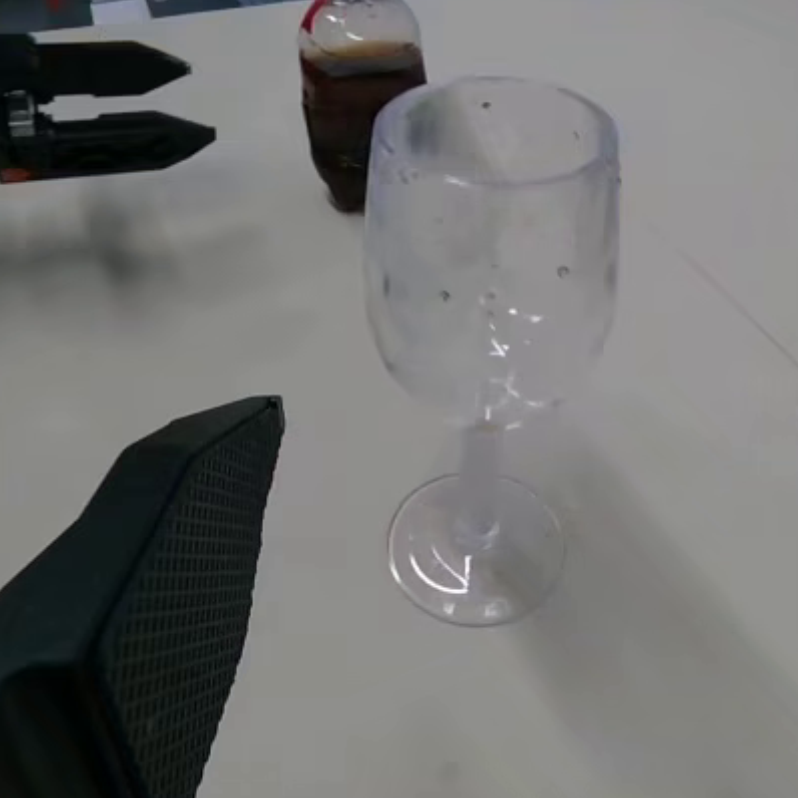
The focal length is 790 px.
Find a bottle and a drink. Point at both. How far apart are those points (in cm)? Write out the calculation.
Bottle: at (361, 35), depth ≈ 40.7 cm
Drink: at (347, 85), depth ≈ 41.3 cm
Difference across the image ≈ 2.6 cm
Depth difference = 41.3 − 40.7 = 0.6 cm
Total distance = √(difference across the image² + depth difference²) = √(2.6² + 0.6²) = 2.7 cm
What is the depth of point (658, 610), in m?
0.281
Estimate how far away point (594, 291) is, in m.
0.206
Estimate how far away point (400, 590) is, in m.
0.285
